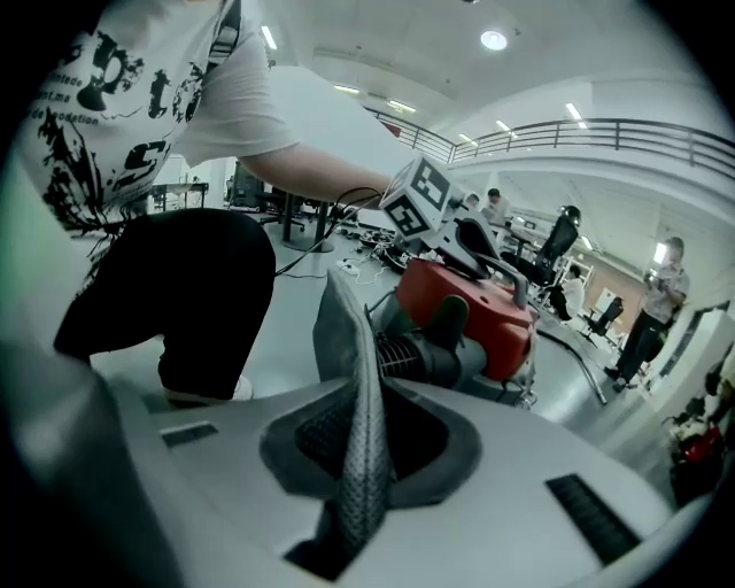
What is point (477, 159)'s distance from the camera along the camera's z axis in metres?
3.74

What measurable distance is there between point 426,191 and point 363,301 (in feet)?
2.76

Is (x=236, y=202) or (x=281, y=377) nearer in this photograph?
(x=281, y=377)

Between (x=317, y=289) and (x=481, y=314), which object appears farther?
(x=317, y=289)

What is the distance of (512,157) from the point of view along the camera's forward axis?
2.67m

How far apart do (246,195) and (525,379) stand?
14.251ft

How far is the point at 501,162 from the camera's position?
3.06 metres

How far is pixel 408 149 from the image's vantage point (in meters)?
3.84

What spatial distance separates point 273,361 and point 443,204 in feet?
2.15

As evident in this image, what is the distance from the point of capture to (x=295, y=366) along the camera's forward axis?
0.54 m

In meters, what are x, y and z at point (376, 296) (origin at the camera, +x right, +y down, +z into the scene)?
(0.009, 0.030, 1.085)

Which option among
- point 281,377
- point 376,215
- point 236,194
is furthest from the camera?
point 376,215

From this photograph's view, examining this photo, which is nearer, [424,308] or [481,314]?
[481,314]

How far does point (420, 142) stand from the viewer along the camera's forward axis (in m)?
4.94

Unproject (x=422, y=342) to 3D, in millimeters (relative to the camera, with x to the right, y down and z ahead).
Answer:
(44, 47, 153)

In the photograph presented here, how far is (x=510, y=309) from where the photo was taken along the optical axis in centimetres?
17.6

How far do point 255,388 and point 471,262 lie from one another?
652 mm

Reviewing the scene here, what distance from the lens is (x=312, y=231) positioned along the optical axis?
2304 mm

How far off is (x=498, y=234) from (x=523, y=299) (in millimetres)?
1885

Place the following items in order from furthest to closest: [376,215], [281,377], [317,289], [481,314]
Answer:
[376,215]
[317,289]
[281,377]
[481,314]

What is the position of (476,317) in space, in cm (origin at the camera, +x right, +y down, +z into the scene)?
(10.7, 2.7, 16.7)

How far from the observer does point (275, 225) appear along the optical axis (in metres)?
2.18

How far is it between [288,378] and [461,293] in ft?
1.88
